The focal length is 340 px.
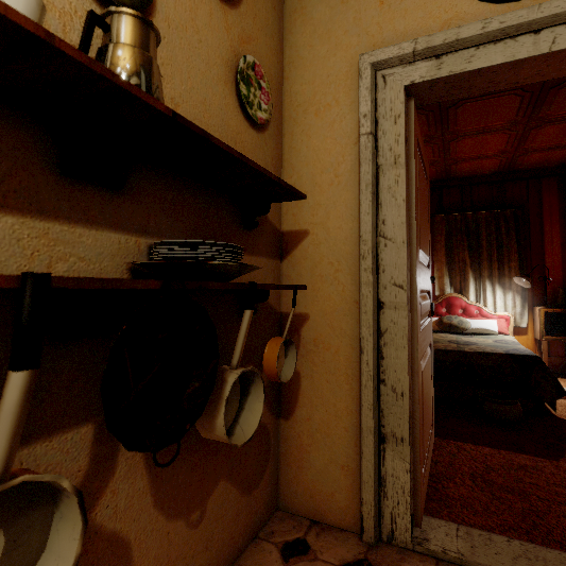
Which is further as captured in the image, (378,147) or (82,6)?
(378,147)

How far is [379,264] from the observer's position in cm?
160

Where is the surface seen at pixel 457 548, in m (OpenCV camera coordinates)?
(0.75, 1.13, 1.49)

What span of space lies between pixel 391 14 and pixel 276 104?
0.71m

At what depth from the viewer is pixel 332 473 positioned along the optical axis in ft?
5.57

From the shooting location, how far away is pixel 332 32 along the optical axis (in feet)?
5.69

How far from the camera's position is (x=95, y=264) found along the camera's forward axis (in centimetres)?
93

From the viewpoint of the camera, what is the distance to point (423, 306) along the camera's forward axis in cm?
191

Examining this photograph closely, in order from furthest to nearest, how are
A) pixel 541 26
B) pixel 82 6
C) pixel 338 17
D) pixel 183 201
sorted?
pixel 338 17, pixel 541 26, pixel 183 201, pixel 82 6

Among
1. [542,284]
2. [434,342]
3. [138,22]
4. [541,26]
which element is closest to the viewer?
[138,22]

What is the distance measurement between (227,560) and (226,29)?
2.21 meters

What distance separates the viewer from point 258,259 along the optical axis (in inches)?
65.0

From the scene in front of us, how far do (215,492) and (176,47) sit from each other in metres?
1.65

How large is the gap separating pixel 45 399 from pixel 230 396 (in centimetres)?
52

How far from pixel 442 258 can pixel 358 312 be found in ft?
13.7

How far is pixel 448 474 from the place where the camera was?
2.12m

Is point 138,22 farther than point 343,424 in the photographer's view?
No

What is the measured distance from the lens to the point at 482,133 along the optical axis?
365cm

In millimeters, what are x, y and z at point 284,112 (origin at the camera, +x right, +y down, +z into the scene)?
(11, -966, 1862)

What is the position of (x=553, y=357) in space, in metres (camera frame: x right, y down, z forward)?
(3.82, 1.04, 4.62)

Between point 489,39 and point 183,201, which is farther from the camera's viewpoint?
point 489,39

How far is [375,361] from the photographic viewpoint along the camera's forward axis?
5.21ft

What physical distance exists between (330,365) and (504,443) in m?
1.81
